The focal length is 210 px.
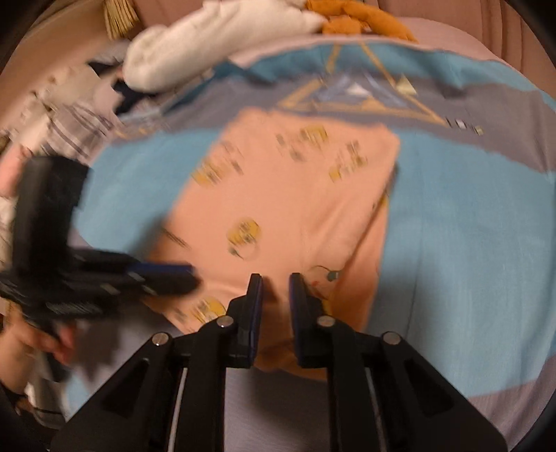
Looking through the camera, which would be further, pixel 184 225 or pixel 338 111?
pixel 338 111

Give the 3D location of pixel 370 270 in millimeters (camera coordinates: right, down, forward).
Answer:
(54, 24, 120)

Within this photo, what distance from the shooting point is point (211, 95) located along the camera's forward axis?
33.1 centimetres

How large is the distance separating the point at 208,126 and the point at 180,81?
0.240 meters

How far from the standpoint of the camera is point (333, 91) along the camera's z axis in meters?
0.258

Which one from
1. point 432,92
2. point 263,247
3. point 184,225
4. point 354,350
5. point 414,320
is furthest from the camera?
point 432,92

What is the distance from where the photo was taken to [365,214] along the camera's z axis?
123 millimetres

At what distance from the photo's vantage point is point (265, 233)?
0.468ft

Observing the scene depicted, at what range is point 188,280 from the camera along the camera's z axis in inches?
5.39

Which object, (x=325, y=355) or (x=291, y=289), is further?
(x=291, y=289)

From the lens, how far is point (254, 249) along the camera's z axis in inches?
5.51

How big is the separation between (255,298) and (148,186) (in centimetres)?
24.2

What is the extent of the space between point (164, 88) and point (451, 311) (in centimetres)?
63.4

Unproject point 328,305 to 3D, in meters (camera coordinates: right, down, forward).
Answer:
(0.027, 0.042, 0.113)

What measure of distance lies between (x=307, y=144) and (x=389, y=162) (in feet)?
0.228

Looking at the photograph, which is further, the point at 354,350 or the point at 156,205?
the point at 156,205

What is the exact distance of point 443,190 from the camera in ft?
0.455

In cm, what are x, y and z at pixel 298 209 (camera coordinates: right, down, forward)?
(1.2, -1.4, 14.3)

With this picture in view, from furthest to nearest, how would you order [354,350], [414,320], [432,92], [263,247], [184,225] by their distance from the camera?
[432,92] > [184,225] > [263,247] > [414,320] > [354,350]

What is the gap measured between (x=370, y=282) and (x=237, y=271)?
3.32 inches

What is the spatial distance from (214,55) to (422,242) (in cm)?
47.8

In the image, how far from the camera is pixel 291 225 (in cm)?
14.0

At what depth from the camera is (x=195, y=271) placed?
0.482 ft
